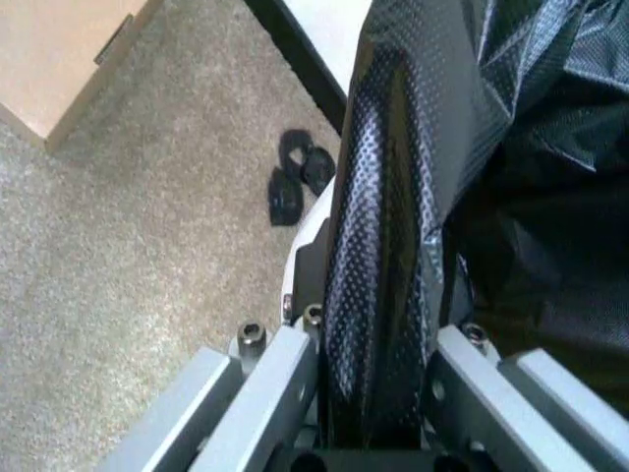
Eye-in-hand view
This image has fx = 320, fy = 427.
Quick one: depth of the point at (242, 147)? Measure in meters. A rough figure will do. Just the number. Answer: 0.41
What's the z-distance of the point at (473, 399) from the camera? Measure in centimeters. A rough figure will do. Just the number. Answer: 7
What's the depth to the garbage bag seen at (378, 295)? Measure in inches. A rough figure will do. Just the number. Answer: 3
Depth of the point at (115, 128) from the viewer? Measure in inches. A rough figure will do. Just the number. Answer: 13
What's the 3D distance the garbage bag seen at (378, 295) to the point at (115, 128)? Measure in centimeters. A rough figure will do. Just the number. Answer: 35
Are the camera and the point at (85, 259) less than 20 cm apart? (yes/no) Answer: No.
